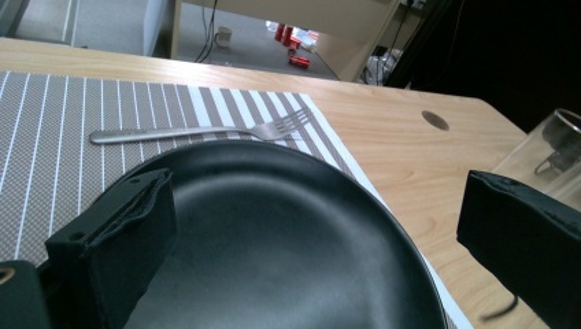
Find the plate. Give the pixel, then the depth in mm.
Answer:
[274, 232], 206 mm

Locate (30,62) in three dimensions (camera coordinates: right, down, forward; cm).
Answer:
(-22.3, -8.8, 25.4)

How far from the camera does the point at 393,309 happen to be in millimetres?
189

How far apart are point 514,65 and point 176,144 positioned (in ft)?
4.680

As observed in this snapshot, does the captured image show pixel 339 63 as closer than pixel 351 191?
No

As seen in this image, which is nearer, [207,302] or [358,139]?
[207,302]

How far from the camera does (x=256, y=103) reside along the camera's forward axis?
0.327 m

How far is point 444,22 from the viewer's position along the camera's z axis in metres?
1.374

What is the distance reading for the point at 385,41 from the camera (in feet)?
6.166

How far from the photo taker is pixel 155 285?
0.155 m

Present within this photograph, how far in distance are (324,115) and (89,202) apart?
254mm

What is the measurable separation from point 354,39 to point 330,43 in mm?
425

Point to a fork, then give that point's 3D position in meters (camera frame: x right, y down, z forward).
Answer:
(206,129), at (-0.074, -0.030, 0.261)

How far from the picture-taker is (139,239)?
2.68 inches

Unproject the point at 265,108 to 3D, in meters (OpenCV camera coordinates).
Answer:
(-0.027, -0.060, 0.324)

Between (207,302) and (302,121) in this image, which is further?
(302,121)

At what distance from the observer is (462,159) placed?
15.81 inches

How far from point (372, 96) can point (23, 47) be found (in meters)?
0.404

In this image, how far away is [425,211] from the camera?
0.963 feet
